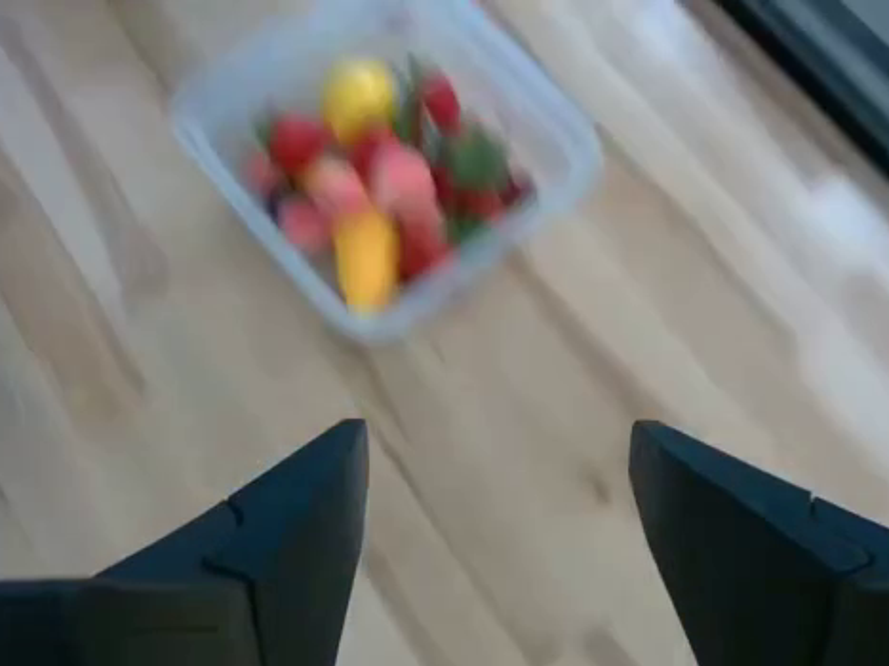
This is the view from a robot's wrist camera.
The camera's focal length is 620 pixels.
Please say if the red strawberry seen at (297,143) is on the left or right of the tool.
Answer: left
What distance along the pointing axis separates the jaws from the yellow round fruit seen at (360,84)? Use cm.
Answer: roughly 28.7 centimetres
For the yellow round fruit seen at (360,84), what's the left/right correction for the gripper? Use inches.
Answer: 2.6 inches left
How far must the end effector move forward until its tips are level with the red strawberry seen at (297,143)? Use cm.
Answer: roughly 26.2 centimetres
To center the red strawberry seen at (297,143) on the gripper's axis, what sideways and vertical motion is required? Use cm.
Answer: 9.8 centimetres left, 3.9 centimetres up
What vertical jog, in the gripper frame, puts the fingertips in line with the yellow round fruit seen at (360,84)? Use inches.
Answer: 2.7 inches up
